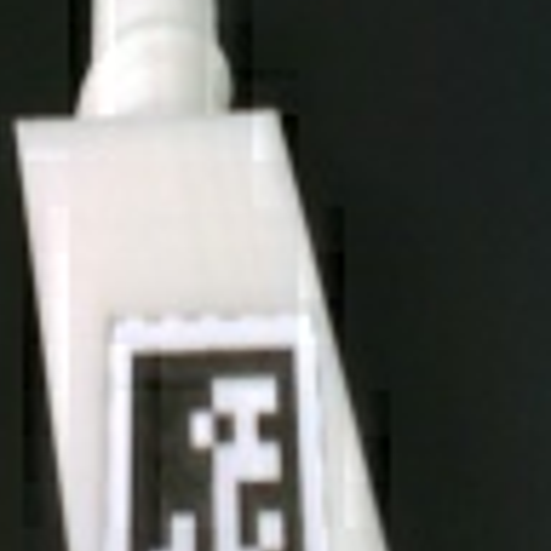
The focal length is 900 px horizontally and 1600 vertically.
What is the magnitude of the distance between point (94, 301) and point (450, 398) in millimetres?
65

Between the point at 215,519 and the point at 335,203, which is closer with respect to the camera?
the point at 215,519

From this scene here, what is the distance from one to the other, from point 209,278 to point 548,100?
84 mm

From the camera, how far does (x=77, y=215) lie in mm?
115

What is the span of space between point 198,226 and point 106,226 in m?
0.012

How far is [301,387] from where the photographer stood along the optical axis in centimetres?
10.9

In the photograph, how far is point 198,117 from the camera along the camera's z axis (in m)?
0.122

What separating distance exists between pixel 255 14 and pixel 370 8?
0.86 inches

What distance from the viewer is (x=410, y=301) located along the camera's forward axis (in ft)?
0.511

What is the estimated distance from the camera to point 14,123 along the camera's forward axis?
0.536 feet

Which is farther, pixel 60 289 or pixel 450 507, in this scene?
pixel 450 507

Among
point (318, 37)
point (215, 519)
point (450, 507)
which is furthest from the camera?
point (318, 37)

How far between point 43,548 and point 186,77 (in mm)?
47

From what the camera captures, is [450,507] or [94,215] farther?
[450,507]

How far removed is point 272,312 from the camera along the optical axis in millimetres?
112

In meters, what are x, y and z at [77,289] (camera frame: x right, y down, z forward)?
(-0.025, 0.001, 0.111)

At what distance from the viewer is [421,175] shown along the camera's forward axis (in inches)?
6.48

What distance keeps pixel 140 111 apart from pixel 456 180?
65mm

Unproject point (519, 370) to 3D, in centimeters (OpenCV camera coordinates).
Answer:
(3.9, 0.9, 15.3)

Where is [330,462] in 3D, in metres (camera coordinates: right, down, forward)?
(0.006, 0.012, 0.106)

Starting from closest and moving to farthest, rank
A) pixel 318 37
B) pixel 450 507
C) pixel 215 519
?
pixel 215 519 → pixel 450 507 → pixel 318 37

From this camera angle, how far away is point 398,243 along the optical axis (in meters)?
0.159

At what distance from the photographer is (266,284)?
11.3 centimetres
